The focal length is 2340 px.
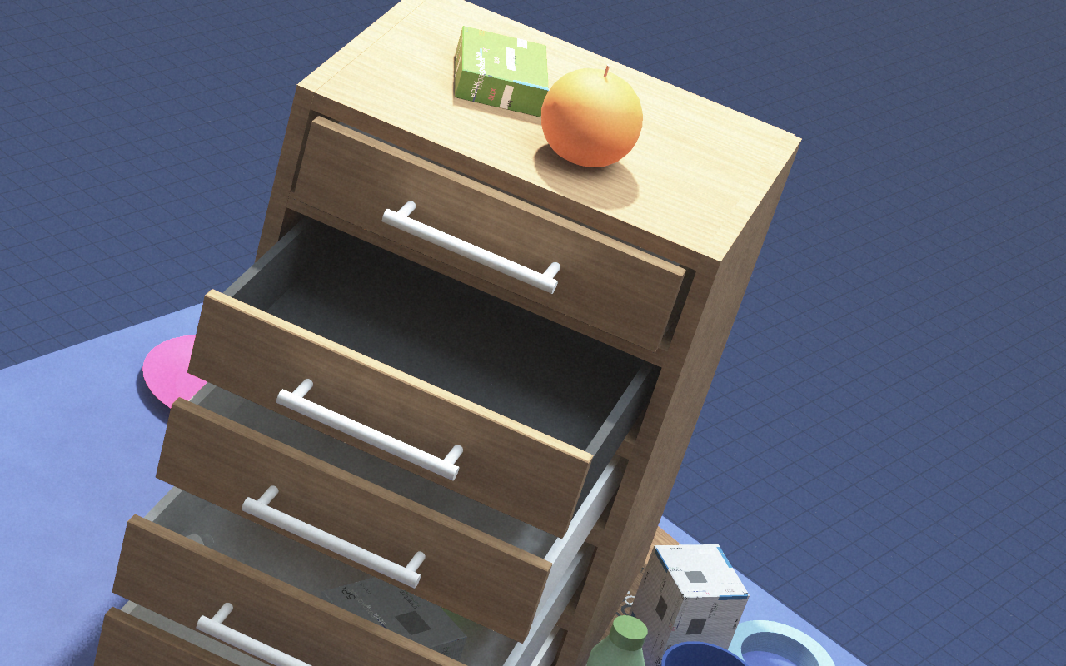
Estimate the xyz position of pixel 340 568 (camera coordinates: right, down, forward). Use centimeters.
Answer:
(-16.0, 19.5, 194.3)

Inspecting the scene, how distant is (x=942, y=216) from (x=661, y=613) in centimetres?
318.7

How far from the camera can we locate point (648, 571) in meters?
2.08

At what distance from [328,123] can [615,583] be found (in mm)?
496

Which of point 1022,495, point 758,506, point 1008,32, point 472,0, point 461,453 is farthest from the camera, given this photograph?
point 1008,32

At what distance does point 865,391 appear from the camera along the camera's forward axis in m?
4.38

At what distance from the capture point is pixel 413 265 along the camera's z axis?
2006 mm

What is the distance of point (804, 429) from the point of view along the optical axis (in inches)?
165.87

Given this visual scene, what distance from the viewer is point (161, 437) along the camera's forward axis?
2.22 m

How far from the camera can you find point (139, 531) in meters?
1.81

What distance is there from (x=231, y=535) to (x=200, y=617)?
12.9 centimetres

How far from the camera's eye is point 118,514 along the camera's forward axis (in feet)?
6.90

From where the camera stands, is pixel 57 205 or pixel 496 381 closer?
pixel 496 381

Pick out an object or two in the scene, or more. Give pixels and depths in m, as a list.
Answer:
- box [688,598]: 2.018 m

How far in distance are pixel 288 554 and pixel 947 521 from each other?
2.34 m

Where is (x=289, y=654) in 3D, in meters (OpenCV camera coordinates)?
(-0.188, 0.249, 1.810)

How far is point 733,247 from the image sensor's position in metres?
1.83

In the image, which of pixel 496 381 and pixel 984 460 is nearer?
pixel 496 381
